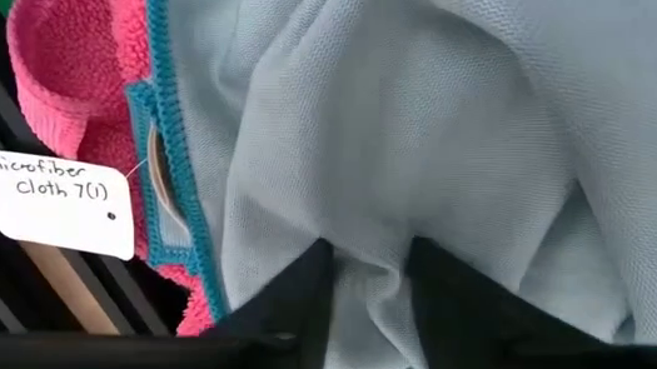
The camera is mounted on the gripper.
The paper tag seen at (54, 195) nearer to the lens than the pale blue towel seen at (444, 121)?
No.

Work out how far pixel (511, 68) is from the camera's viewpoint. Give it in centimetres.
Roughly 9.7 cm.

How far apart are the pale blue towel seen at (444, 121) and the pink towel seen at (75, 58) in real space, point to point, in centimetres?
Roughly 10.3 cm.

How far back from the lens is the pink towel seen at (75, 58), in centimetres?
Roughly 11.2 cm.

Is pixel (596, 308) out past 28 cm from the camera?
No.

